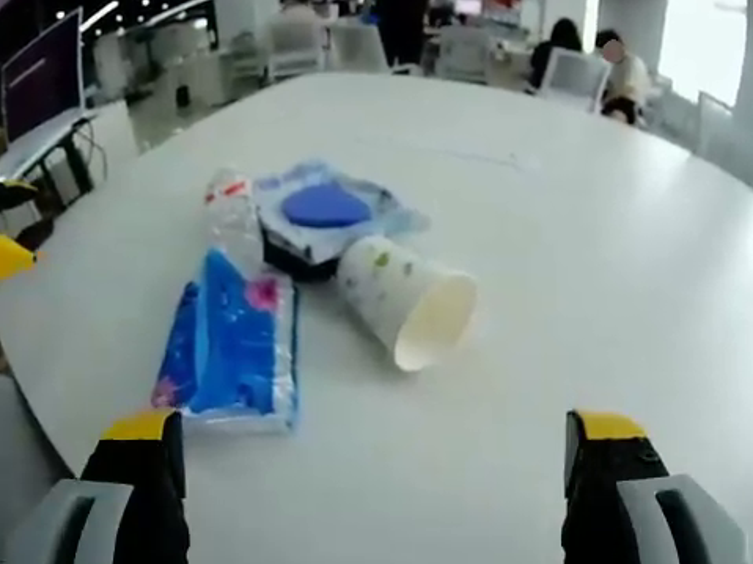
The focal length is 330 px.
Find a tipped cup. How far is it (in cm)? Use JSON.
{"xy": [412, 305], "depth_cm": 17.8}
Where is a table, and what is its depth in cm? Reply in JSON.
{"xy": [618, 230], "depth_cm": 32.7}
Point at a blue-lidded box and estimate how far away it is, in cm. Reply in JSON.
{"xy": [324, 219], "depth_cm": 28.8}
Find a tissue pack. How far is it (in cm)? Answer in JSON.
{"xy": [233, 346], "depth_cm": 21.6}
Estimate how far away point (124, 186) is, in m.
0.454
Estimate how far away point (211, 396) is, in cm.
16.8
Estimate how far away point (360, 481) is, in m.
0.159
